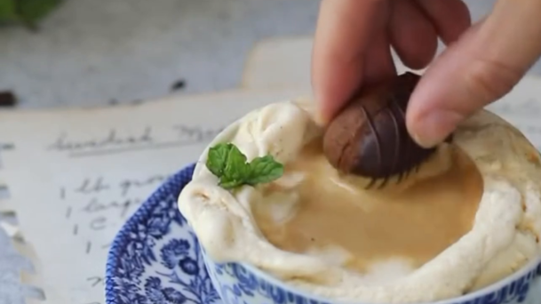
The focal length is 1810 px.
> Need to know how long the mint sprig located at (240, 167) is before moving on. Use centimetres. Digits only.
2.0
> Report the depth value at the mint sprig located at (240, 167). Use centimetres. Digits only.
48.7
